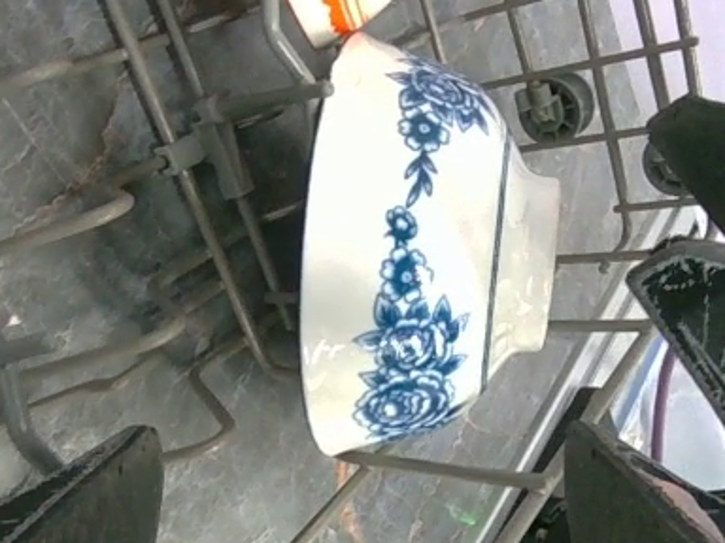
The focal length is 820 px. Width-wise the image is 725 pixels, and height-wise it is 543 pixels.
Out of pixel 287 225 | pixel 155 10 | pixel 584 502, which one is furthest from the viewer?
pixel 287 225

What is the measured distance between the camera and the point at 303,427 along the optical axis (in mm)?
268

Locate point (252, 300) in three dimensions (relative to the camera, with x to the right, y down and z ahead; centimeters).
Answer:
(-3.4, 0.9, 25.4)

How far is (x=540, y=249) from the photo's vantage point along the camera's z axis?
8.41 inches

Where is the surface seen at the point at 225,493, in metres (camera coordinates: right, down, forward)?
(-0.041, 0.067, 0.241)

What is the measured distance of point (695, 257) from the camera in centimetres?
14.0

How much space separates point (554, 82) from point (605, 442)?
0.781 ft

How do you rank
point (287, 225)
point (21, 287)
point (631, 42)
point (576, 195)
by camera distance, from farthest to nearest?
point (631, 42), point (576, 195), point (287, 225), point (21, 287)

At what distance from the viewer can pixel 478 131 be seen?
20.0 cm

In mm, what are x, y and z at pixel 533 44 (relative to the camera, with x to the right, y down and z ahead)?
(82, -109, 403)

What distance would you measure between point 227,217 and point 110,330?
5.2cm

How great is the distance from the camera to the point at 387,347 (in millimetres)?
187

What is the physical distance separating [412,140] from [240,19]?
0.094m

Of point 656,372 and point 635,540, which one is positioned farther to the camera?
point 656,372

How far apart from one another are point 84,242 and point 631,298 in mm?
354

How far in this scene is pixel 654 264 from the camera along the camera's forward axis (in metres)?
0.143

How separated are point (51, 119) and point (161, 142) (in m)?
0.032

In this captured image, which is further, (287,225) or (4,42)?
(287,225)

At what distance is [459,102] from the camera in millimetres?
201

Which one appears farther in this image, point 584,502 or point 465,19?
point 465,19

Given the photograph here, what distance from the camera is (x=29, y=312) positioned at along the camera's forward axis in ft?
0.652

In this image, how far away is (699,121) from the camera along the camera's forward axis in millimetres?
215

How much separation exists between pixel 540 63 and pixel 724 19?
0.157 meters
